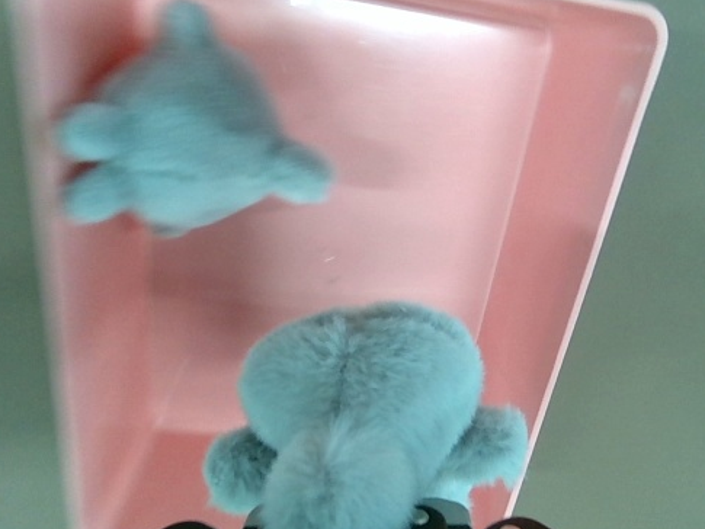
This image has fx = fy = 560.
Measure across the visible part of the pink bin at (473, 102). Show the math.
Physical size ~ 24.8 cm
Edges: (40, 240), (621, 177)
Size in pixels = sqrt((621 - 40)**2 + (240 - 177)**2) = 584 px
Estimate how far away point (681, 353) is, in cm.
41.5
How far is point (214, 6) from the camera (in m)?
0.285
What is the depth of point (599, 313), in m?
0.391
